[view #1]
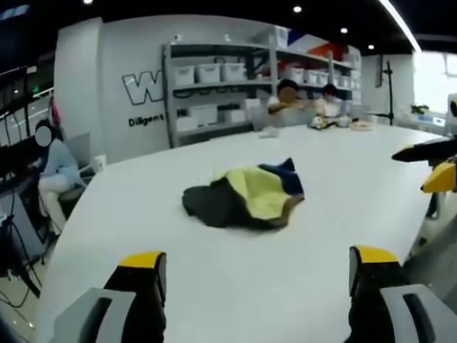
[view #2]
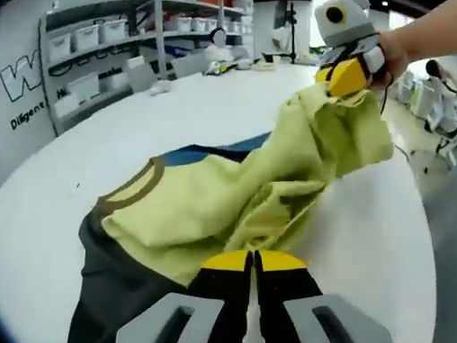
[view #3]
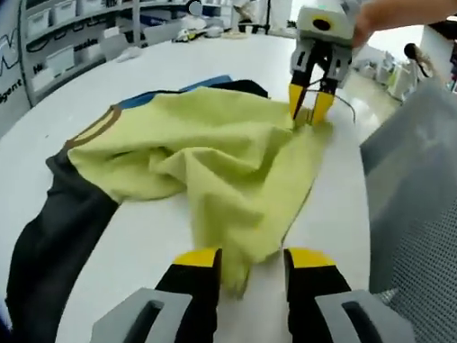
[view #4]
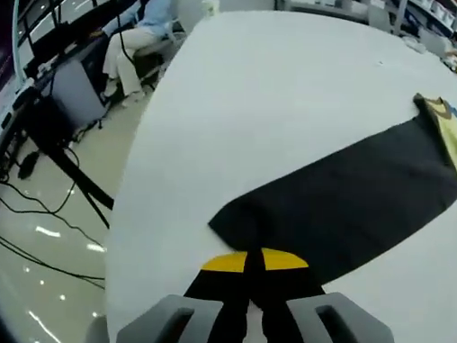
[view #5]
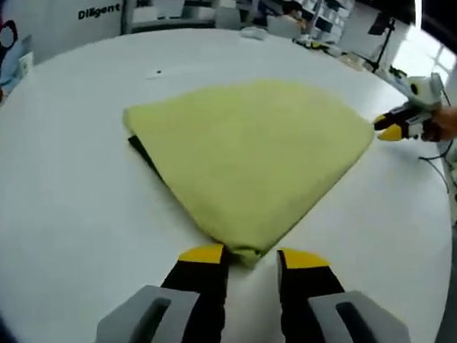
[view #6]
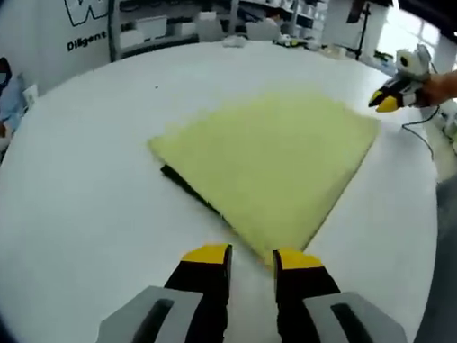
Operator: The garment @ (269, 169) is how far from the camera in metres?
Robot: The camera is separated from the garment @ (269, 169) by 0.214 meters.
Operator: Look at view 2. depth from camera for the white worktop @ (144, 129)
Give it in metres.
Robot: As far as I can tell, the white worktop @ (144, 129) is 0.487 meters from the camera.
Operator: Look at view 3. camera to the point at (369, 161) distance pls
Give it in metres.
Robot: Relative to the camera, the point at (369, 161) sits at a depth of 0.220 meters.
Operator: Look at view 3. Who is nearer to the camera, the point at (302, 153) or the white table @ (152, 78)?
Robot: The point at (302, 153) and the white table @ (152, 78) differ in depth, and the closer of them is the point at (302, 153).
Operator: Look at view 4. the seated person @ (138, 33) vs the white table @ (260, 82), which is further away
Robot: Depth comparison of the seated person @ (138, 33) and the white table @ (260, 82): the farther is the seated person.
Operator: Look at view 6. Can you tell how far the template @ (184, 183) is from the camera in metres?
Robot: The z-distance from the camera to the template @ (184, 183) is 0.200 meters.
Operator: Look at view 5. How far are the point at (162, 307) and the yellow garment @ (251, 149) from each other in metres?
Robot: The direct distance between the point at (162, 307) and the yellow garment @ (251, 149) works out to 0.160 meters.
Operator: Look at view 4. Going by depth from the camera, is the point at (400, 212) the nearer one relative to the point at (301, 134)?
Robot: yes
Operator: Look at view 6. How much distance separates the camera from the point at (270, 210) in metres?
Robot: The distance between the camera and the point at (270, 210) comes out to 0.175 meters.
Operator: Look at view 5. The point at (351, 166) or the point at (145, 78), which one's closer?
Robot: Of the point at (145, 78) and the point at (351, 166), the lower depth value goes to the point at (351, 166).
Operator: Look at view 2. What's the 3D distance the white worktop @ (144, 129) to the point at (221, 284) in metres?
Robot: The 3D distance between the white worktop @ (144, 129) and the point at (221, 284) comes to 0.502 meters.
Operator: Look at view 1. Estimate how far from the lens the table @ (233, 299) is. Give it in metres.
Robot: From where the picture was taken, the table @ (233, 299) is about 0.220 meters away.
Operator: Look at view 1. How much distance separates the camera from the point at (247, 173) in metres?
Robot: The image puts the point at (247, 173) at a depth of 0.490 meters.
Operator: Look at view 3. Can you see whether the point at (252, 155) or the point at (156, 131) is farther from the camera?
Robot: Ranking the point at (252, 155) and the point at (156, 131) by depth, the farther comes out as the point at (156, 131).
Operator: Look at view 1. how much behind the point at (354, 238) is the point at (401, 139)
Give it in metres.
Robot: The depth offset of the point at (401, 139) relative to the point at (354, 238) is 0.553 meters.
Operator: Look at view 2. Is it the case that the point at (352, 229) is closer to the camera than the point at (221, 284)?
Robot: no
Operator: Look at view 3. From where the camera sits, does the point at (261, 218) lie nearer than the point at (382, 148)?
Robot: yes
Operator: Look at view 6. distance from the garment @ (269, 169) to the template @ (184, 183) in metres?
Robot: Between the garment @ (269, 169) and the template @ (184, 183), the distance is 0.096 meters.
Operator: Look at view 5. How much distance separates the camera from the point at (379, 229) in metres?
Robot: The estimated depth of the point at (379, 229) from the camera is 0.147 meters.
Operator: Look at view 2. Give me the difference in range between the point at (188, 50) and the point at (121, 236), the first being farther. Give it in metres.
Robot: From the camera, the point at (188, 50) is more distant than the point at (121, 236) by 2.909 meters.
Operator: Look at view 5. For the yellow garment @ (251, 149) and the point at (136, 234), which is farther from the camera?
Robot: Depth comparison of the yellow garment @ (251, 149) and the point at (136, 234): the farther is the yellow garment @ (251, 149).
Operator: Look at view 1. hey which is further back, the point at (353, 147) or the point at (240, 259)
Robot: Comparing the point at (240, 259) and the point at (353, 147), the more distant object is the point at (353, 147).
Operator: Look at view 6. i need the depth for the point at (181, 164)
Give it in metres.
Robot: Seen from the camera, the point at (181, 164) lies at a depth of 0.213 meters.
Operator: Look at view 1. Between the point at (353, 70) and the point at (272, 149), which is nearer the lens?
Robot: Between the point at (272, 149) and the point at (353, 70), the one closer to the camera is the point at (272, 149).
